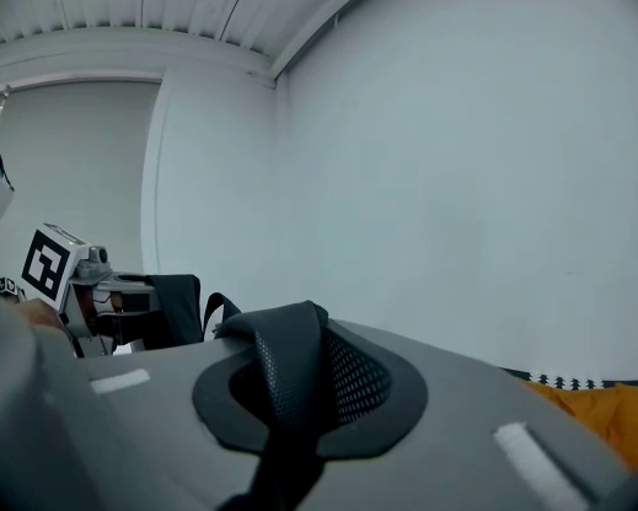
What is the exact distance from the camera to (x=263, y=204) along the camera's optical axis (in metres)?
1.44

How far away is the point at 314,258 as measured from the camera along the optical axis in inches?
50.93

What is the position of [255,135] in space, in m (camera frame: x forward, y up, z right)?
(1.329, 1.001, -0.546)

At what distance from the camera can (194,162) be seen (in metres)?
1.10

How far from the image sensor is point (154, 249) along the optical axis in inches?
39.93

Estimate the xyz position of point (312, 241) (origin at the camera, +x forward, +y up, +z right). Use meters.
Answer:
(1.283, 0.098, -0.043)

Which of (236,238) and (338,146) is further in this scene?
(236,238)

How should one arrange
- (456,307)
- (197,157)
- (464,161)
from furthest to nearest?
(197,157) > (456,307) > (464,161)

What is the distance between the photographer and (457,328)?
63.0 centimetres

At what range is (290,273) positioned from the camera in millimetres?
1555

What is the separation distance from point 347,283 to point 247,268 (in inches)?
31.23

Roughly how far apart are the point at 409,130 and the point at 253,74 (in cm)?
163.4

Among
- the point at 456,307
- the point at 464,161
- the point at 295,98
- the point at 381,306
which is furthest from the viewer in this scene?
the point at 295,98

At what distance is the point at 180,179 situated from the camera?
3.478 ft

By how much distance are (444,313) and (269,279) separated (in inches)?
49.34

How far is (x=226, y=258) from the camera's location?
1311 mm

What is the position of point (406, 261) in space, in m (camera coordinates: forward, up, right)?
(0.788, -0.030, 0.390)

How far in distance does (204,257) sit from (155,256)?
0.34m

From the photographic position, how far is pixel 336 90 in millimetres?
926

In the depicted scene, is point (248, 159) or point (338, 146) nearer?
point (338, 146)

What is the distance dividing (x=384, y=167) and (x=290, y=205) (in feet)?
2.75

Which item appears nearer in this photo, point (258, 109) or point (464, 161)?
point (464, 161)

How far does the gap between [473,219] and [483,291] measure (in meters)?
0.27
